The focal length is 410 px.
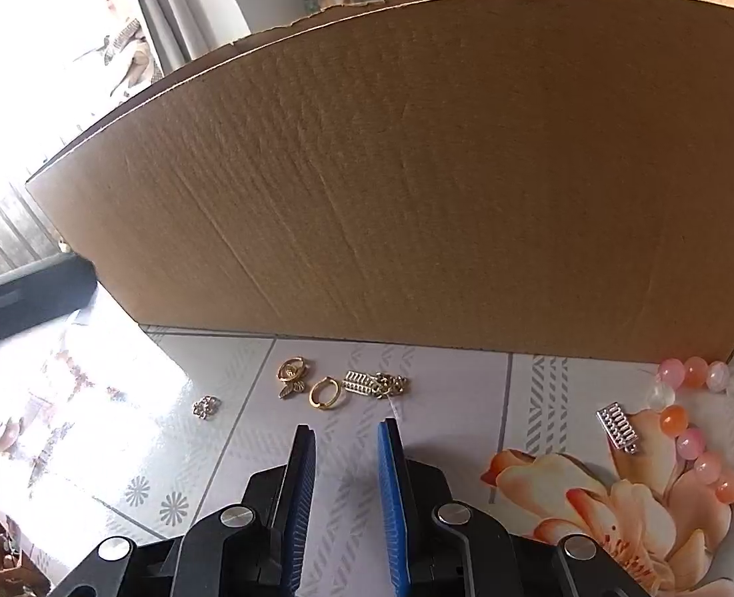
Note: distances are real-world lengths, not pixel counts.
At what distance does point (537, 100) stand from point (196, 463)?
15.7 centimetres

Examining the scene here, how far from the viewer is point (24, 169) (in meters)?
1.634

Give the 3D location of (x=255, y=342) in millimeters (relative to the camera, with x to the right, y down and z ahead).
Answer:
(-49, 19, 175)

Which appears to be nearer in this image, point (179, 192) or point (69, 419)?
point (179, 192)

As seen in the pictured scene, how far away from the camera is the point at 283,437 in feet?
0.445

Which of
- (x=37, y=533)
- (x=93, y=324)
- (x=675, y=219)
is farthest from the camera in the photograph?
(x=93, y=324)

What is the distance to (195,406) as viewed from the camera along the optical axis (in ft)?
0.522

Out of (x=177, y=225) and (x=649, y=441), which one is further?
(x=177, y=225)

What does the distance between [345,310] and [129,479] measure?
0.118m

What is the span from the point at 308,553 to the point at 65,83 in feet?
9.218

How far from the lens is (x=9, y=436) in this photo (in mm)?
182

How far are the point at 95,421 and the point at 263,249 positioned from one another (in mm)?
140

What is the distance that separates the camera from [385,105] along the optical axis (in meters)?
0.080

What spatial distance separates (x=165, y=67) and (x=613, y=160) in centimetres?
191.5

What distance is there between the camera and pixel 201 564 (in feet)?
0.181

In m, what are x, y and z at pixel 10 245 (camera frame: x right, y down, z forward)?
(-1.963, -0.359, 1.623)

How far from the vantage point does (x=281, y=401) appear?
5.80 inches

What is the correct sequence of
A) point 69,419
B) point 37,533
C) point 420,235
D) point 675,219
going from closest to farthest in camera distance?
point 675,219 < point 420,235 < point 37,533 < point 69,419

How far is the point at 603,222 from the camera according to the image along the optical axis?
83 millimetres

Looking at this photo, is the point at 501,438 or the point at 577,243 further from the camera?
the point at 501,438

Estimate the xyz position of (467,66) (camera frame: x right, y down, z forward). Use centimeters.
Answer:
(1.9, -4.4, 6.7)

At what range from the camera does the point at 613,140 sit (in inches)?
2.65

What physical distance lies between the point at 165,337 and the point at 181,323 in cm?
1.7
